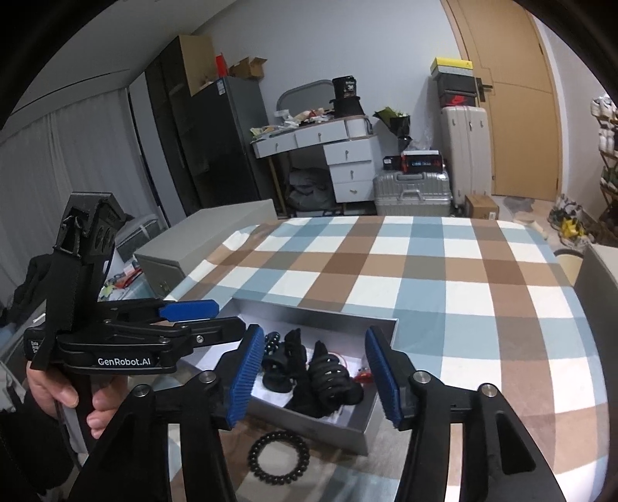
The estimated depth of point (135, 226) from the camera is 1.378 m.
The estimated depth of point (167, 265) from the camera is 0.501 m.
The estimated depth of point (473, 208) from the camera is 1.090 m.
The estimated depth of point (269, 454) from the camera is 0.153 m.
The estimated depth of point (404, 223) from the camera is 0.464 m.
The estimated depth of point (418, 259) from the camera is 0.346 m.
